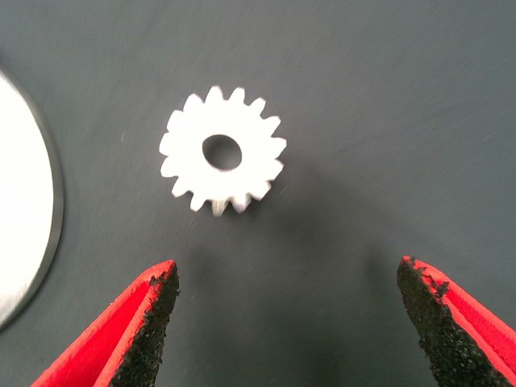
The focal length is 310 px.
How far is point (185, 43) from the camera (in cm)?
12.1
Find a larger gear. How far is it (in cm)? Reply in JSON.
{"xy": [219, 116], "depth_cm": 11.0}
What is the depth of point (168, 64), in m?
0.120
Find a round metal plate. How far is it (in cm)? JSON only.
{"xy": [31, 197], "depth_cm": 11.2}
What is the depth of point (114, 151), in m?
0.119
